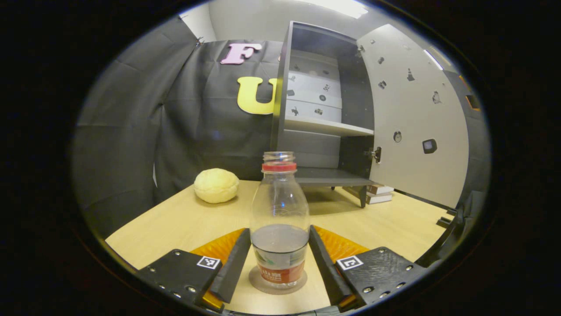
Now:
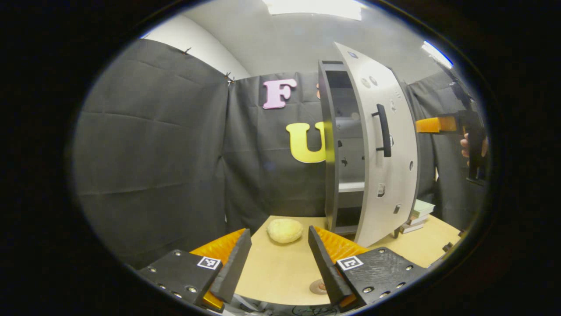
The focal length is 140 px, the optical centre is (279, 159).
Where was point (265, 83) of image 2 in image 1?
[231, 45]
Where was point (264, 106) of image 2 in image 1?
[222, 61]
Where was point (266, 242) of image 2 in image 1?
[190, 202]
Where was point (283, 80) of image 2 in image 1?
[250, 44]
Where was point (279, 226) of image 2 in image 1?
[208, 178]
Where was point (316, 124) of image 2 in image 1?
[270, 80]
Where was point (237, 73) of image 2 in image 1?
[208, 38]
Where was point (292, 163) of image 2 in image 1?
[235, 112]
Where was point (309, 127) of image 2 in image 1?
[262, 81]
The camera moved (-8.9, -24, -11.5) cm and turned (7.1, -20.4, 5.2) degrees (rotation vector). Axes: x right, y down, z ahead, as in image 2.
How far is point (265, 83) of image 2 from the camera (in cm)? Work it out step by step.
Match in image 1: (231, 45)
Lens distortion: too large to triangulate
Depth by eye ≈ 120.9 cm
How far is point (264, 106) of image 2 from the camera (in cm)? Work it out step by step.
Match in image 1: (222, 61)
Lens distortion: too large to triangulate
Depth by eye ≈ 115.5 cm
